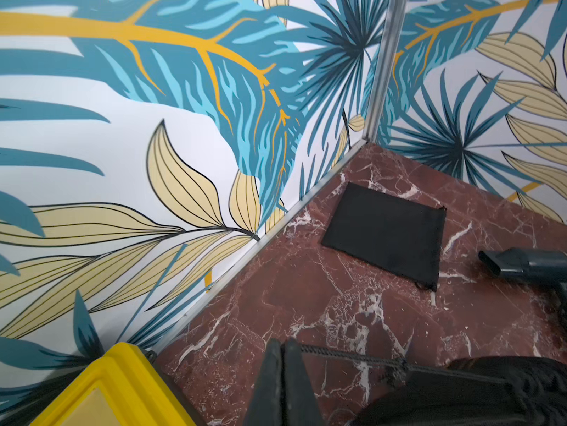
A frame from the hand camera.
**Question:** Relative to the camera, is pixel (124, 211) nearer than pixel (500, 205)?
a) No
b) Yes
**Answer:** b

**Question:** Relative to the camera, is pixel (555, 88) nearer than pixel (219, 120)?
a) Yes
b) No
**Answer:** b

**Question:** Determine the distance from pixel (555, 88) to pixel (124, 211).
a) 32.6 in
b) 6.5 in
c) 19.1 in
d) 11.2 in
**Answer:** a

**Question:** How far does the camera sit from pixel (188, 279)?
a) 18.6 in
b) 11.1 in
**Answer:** a

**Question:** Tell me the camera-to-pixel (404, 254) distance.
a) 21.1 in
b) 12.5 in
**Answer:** a

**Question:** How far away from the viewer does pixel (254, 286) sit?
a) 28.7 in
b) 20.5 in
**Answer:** b

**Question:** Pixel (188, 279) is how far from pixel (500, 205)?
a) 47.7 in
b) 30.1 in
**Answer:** b

